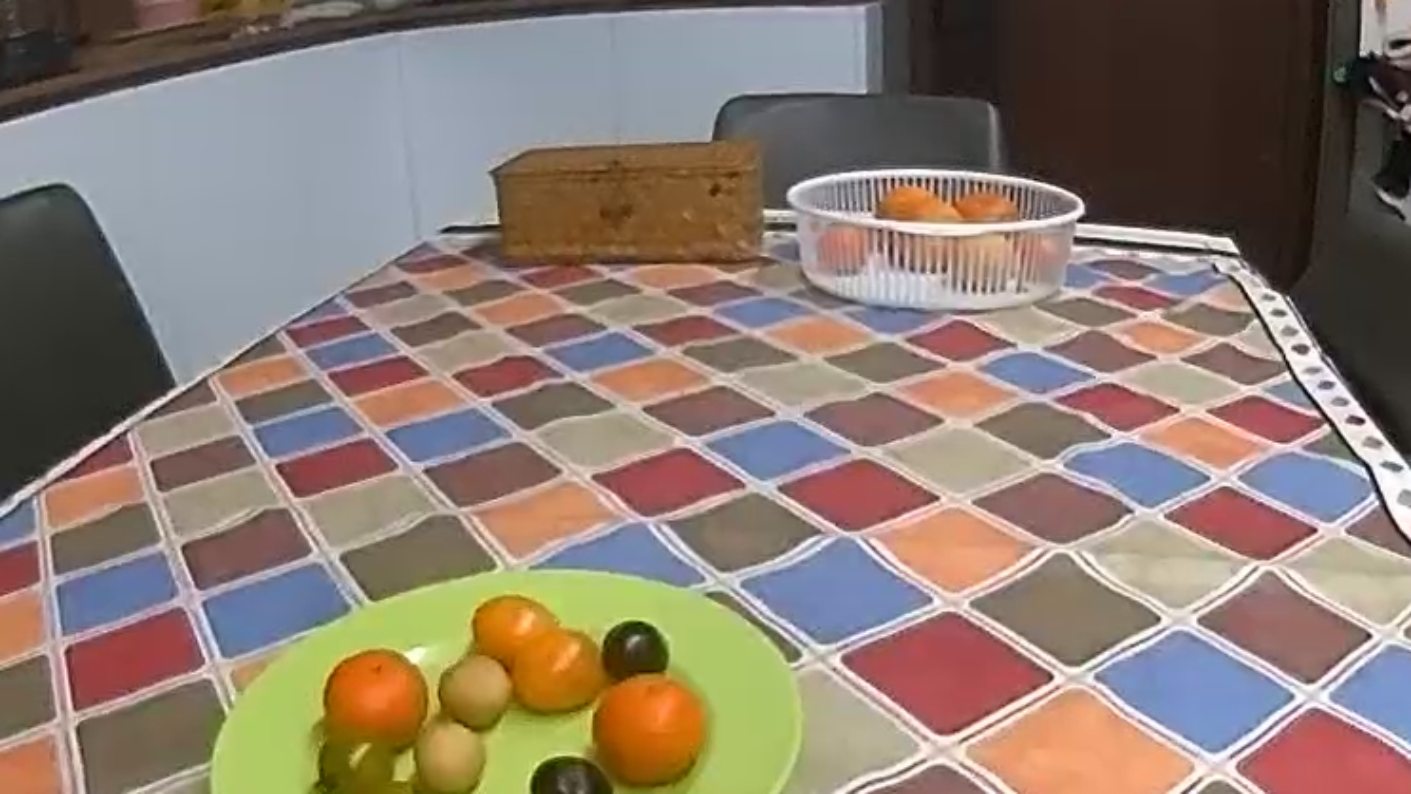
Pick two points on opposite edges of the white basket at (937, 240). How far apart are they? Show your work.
True span ≈ 23.5 cm
Opposite edges: (792, 239), (1073, 239)
Span in the image = 1073 - 792 = 281 px
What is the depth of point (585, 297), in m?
0.989
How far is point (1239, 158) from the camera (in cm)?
221.9
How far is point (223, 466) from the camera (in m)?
0.703
